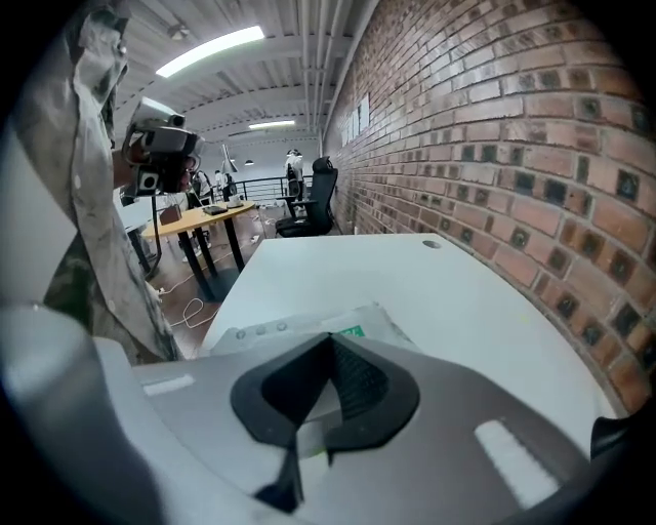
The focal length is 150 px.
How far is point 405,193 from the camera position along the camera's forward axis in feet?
2.207

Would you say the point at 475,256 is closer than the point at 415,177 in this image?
Yes

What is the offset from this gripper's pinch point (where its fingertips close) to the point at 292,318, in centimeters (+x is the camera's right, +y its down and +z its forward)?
(-4.7, 3.0, 10.1)

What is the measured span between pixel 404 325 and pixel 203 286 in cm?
152.8

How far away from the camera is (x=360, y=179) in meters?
1.336

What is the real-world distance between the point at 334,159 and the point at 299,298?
3.236 m

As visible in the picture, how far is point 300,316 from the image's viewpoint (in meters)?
0.211

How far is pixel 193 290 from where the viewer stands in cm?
128.0

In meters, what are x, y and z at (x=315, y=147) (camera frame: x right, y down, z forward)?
(-0.477, -3.447, 4.107)

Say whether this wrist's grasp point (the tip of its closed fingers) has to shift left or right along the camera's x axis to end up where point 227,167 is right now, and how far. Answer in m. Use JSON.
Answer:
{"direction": "left", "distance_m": 0.788}

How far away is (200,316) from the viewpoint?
1.025 m

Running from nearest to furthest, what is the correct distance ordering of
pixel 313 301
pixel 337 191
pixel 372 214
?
pixel 313 301, pixel 372 214, pixel 337 191

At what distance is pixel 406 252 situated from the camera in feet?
1.225

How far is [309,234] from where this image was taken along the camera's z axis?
151.9 centimetres

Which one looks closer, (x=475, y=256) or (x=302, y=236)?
(x=475, y=256)

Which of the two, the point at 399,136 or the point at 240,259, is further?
the point at 240,259

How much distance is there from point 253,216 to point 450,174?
14.194 ft

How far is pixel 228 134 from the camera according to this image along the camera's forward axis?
3.526m

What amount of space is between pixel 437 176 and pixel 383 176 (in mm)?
474

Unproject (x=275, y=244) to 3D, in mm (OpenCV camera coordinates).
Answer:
(-157, -43, 422)

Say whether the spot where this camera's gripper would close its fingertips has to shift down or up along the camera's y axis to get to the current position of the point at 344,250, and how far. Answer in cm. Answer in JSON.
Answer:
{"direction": "up", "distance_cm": 7.6}

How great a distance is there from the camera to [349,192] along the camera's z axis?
180.9cm

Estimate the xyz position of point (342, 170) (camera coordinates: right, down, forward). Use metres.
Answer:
(0.178, -1.320, 2.100)

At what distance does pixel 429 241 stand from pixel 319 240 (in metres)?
0.345

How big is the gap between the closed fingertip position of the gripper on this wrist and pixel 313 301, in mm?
132

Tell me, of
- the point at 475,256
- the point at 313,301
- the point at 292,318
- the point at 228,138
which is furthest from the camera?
the point at 228,138

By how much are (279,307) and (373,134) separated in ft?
4.079
